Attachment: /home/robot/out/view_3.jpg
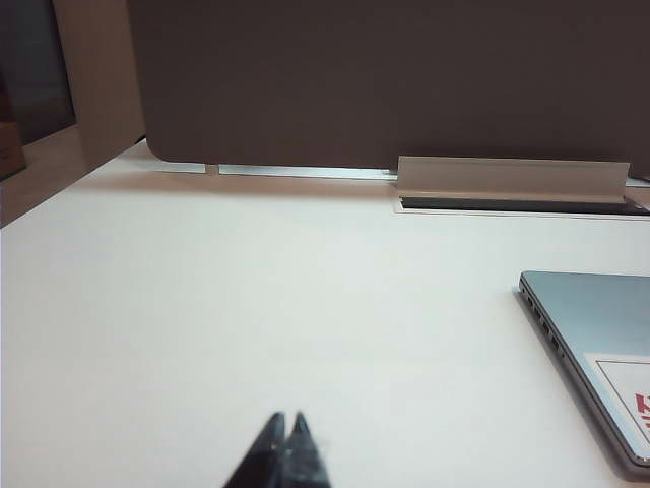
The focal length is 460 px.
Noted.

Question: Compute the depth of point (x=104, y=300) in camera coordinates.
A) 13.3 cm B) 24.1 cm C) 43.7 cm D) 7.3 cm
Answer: C

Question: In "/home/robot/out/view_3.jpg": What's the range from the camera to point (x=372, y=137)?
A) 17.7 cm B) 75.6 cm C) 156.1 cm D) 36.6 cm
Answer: B

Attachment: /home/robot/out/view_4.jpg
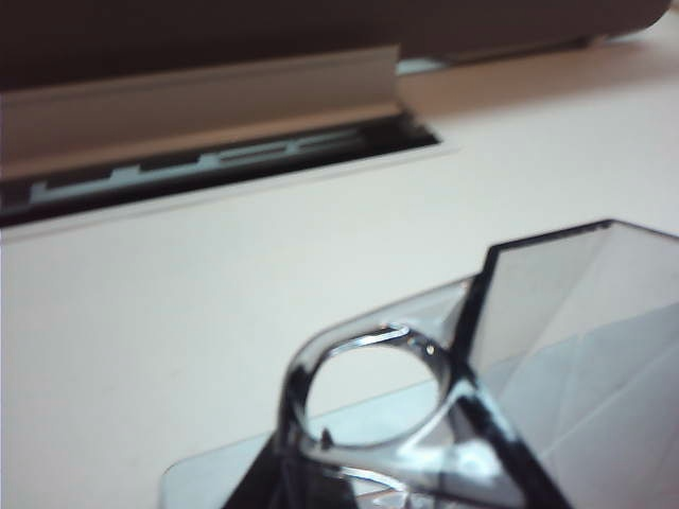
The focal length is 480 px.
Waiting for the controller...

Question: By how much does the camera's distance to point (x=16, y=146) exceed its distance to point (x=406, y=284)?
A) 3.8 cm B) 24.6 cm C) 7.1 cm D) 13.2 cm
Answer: C

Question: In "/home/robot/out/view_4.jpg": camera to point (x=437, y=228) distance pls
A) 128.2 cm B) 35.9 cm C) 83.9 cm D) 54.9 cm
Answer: B

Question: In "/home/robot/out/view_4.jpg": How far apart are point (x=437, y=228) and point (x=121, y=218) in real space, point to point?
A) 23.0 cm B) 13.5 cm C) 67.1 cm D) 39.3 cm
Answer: A

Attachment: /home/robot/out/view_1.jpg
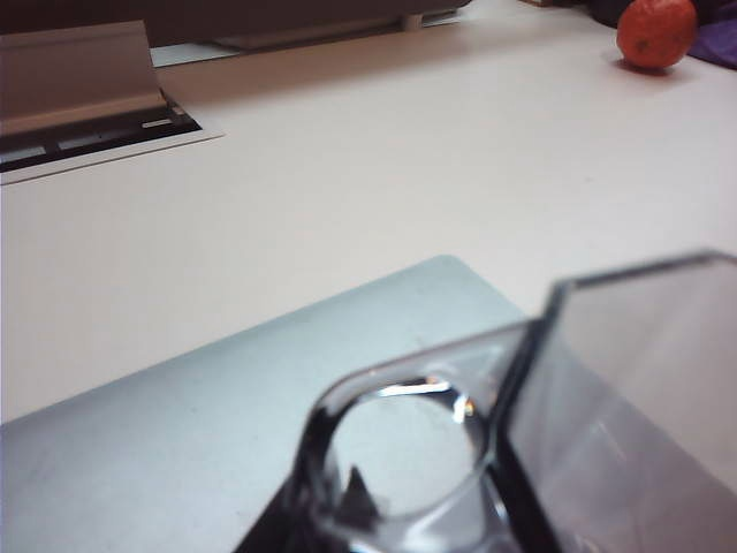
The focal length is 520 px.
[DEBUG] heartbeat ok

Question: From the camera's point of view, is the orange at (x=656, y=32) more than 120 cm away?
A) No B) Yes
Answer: A

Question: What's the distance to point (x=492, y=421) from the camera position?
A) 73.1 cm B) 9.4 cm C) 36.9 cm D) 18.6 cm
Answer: D

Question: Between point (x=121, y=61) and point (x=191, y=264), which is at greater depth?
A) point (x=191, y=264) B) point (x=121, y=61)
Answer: B

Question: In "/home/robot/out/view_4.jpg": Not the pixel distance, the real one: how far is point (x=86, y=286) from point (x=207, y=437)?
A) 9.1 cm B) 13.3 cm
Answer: B

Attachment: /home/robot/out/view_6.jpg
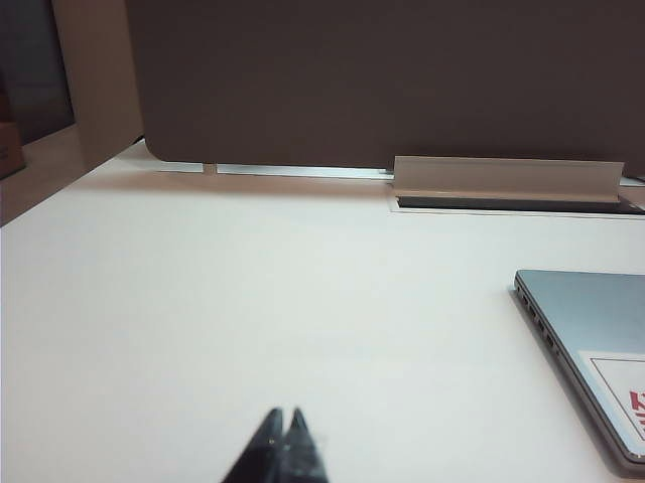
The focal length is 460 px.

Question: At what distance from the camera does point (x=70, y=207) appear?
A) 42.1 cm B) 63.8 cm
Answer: B

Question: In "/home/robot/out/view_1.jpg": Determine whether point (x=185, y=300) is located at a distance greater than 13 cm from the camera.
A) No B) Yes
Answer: B

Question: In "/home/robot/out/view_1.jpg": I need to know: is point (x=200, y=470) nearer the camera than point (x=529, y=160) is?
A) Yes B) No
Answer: A

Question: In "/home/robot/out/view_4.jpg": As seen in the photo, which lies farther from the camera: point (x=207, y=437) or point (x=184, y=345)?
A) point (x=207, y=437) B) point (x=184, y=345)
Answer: B

